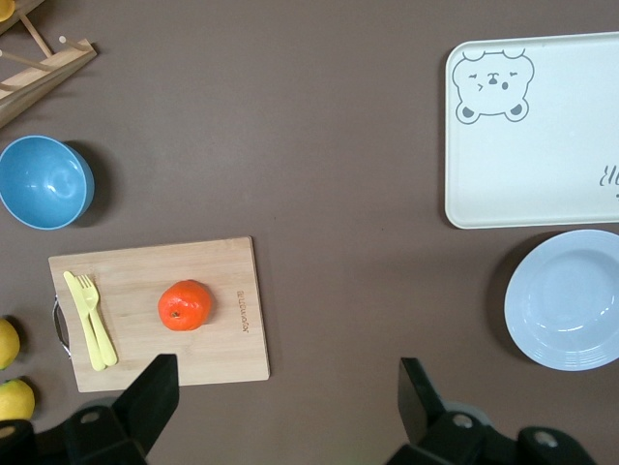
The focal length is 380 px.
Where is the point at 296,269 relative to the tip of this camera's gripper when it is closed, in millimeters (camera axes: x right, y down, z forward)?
(-15, -10, 430)

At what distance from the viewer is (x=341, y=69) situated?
1.777 ft

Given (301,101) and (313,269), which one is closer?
(301,101)

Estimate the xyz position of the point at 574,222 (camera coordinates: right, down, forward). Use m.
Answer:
(0.397, -0.022, 0.564)

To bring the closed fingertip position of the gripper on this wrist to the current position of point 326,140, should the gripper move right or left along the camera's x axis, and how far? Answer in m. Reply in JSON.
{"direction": "right", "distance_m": 0.031}

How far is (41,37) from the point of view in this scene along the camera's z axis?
0.55 metres

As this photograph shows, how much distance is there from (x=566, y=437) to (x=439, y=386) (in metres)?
0.57

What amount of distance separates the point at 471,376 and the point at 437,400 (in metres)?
0.57

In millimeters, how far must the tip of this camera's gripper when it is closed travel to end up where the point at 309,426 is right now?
542

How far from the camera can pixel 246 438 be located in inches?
25.47

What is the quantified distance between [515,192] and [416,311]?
0.23m

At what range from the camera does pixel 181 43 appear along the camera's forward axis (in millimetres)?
544

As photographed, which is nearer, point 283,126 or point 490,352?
point 283,126

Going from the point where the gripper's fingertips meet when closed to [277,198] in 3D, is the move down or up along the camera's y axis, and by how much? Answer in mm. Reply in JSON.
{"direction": "up", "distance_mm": 121}

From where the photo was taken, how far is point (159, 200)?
22.99 inches

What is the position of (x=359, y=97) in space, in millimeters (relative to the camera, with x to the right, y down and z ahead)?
(68, -204, 547)

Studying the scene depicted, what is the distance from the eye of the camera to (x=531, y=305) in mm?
574

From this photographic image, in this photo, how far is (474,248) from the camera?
0.58 metres

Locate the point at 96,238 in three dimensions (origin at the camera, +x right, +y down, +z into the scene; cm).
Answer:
(-34.7, 0.3, 59.8)

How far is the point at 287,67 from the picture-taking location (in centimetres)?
54.4

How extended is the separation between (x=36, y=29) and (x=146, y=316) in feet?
1.50

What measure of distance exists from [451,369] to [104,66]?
2.353 feet

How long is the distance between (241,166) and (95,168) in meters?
0.23

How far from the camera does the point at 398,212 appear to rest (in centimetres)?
57.3
